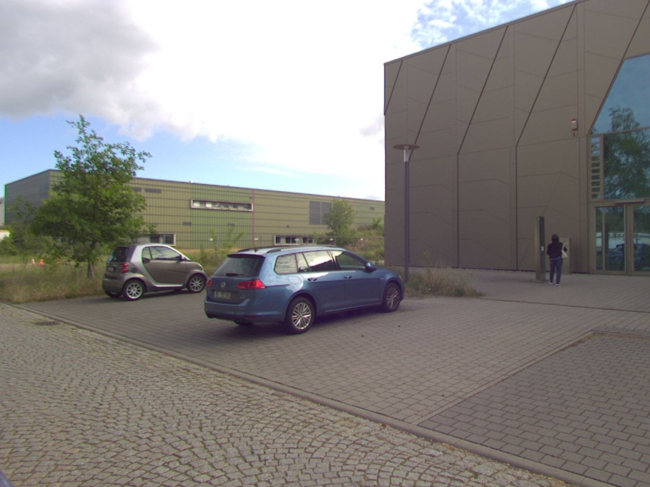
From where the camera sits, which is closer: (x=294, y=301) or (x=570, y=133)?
(x=294, y=301)

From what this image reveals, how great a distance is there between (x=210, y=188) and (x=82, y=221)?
6283 cm

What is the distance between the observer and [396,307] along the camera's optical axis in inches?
412

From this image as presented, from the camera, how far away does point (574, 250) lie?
1706cm

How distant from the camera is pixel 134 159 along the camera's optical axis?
57.3 ft

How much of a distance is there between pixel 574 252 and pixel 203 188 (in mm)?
66643

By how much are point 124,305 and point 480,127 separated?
14.9m

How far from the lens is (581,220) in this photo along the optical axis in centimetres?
1689

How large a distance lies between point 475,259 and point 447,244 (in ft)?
4.90

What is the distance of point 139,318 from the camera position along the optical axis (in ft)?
36.1

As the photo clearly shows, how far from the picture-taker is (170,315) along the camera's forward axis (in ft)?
37.4

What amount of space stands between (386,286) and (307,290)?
2.29 meters

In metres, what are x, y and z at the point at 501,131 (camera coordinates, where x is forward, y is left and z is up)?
(19.22, -7.25, 4.46)

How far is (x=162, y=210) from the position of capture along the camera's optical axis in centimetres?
7285

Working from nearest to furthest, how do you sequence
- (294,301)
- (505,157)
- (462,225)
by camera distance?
1. (294,301)
2. (505,157)
3. (462,225)

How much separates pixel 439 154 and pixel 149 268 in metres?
13.2

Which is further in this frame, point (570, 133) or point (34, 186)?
point (34, 186)

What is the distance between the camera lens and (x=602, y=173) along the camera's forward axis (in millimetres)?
16336

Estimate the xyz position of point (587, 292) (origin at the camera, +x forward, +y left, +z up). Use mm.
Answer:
(12213, -6873, -1260)

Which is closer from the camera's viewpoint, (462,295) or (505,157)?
(462,295)

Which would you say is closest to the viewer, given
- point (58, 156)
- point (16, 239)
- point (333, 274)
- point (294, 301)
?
point (294, 301)

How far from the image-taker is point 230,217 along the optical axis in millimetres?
80157

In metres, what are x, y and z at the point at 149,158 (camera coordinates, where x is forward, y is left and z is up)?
(17.79, 6.07, 2.89)
